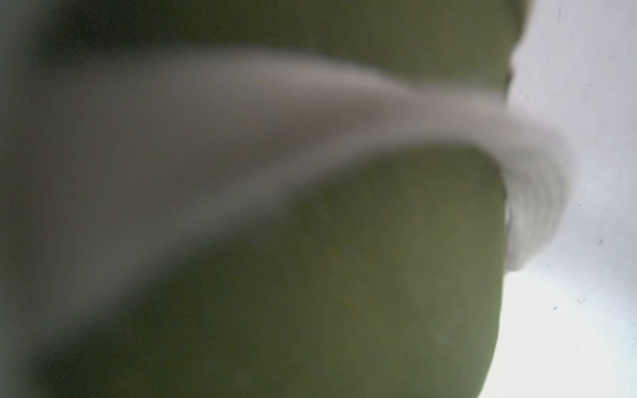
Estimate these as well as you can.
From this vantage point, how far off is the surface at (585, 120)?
Roughly 12.6 centimeters from the viewpoint.
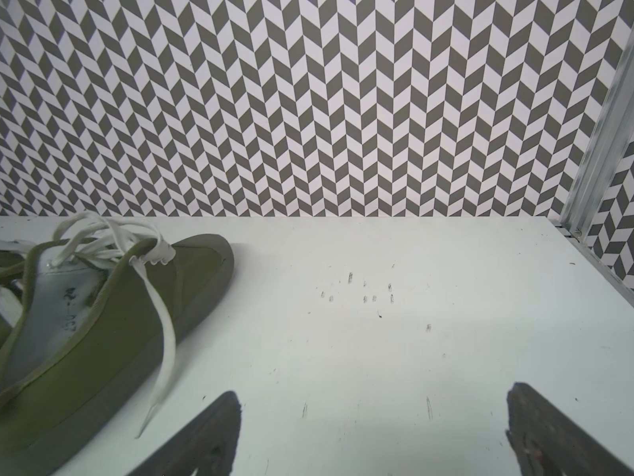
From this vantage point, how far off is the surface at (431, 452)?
Roughly 16.5 centimeters from the viewpoint.
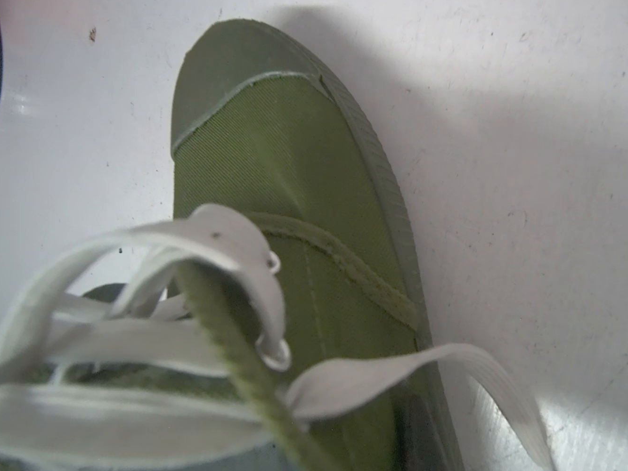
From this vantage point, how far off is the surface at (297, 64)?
Roughly 12.6 centimeters from the viewpoint.
